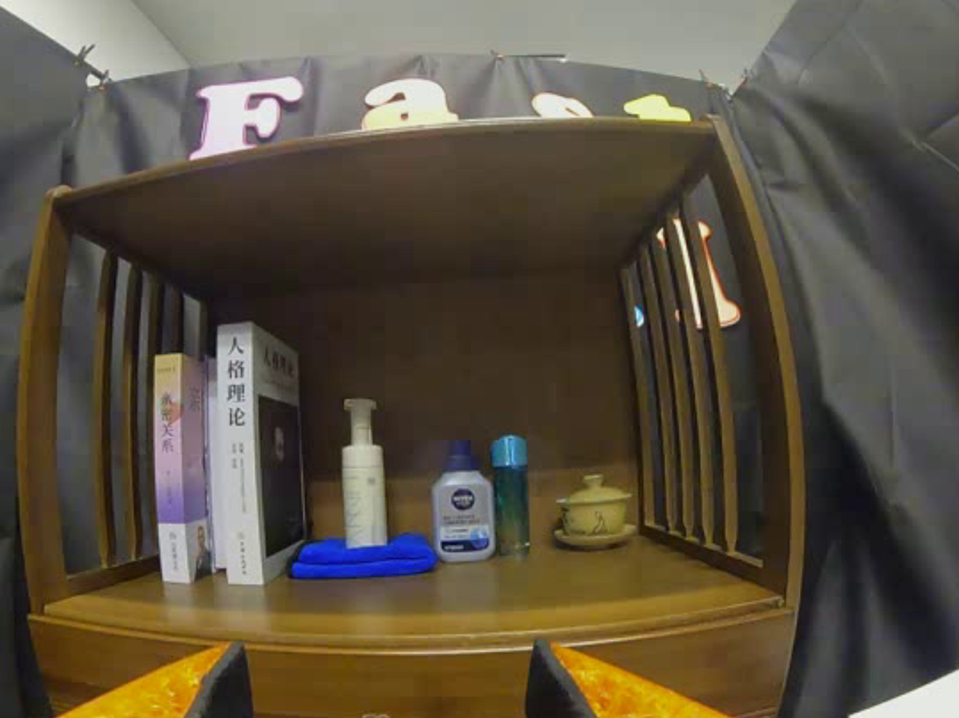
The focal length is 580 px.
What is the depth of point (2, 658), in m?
0.72
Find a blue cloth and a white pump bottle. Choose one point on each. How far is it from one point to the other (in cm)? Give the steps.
Blue cloth: at (325, 560), depth ≈ 52.7 cm
White pump bottle: at (364, 456), depth ≈ 60.6 cm
Difference in the image plane ≈ 11.1 cm
Depth difference = 60.6 − 52.7 = 7.9 cm
Straight-line distance = √(difference in the image plane² + depth difference²) = √(11.1² + 7.9²) = 13.6 cm
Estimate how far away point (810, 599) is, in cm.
94.5
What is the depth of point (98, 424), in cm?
48.7
